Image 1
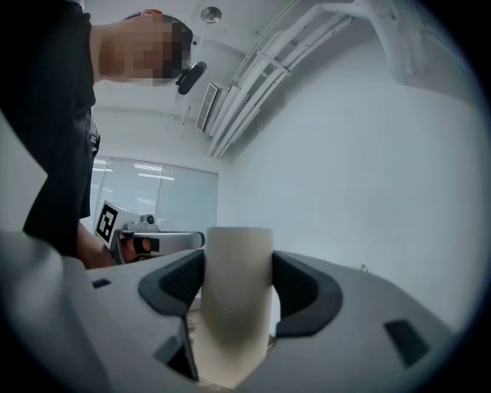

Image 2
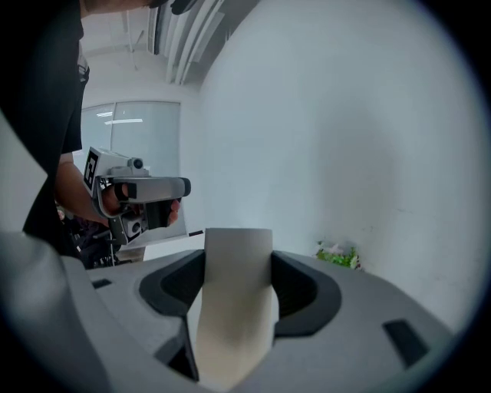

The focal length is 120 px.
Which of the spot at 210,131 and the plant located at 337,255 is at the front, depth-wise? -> The plant located at 337,255
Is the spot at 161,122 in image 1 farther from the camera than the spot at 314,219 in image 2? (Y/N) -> Y
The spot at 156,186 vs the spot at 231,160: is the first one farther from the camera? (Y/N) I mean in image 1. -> N
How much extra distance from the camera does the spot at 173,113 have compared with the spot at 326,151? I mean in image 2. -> Approx. 1.11 meters
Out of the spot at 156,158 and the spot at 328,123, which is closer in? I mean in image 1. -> The spot at 328,123
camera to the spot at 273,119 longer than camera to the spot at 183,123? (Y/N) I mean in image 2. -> N
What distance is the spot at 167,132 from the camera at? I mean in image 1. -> Approx. 1.92 meters
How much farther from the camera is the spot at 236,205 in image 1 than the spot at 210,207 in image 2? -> 0.67 meters
